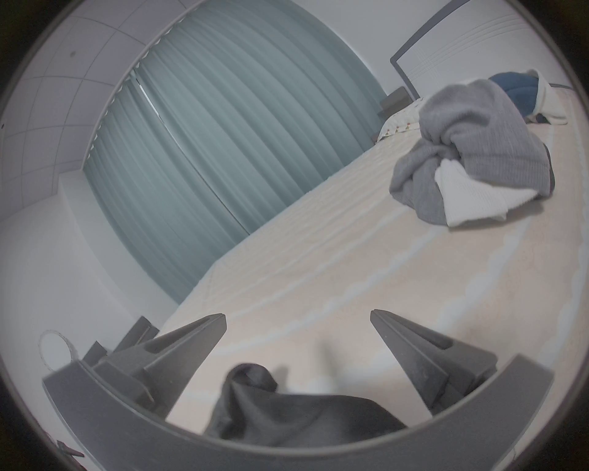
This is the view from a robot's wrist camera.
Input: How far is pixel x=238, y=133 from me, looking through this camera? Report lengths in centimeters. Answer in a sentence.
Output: Pixel x=238, y=133 has a depth from the camera of 112.2 centimeters.
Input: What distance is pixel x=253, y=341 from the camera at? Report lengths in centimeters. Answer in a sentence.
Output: Pixel x=253, y=341 has a depth from the camera of 18.7 centimeters.
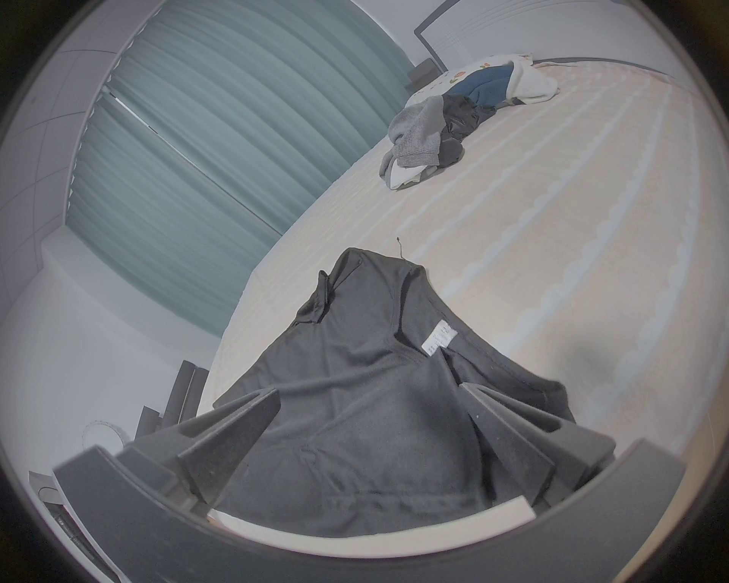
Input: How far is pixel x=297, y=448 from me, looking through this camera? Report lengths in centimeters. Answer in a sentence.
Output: Pixel x=297, y=448 has a depth from the camera of 18.2 centimeters.
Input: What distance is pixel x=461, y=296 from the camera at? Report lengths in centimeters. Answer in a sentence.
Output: Pixel x=461, y=296 has a depth from the camera of 17.7 centimeters.
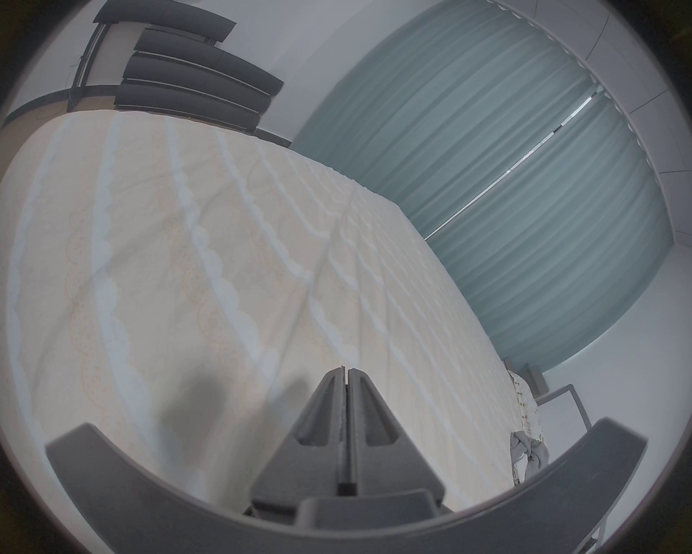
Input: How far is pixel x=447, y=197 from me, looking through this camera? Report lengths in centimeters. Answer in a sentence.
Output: Pixel x=447, y=197 has a depth from the camera of 124.3 centimeters.
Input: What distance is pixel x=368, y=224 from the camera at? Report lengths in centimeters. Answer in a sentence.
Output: Pixel x=368, y=224 has a depth from the camera of 44.3 centimeters.
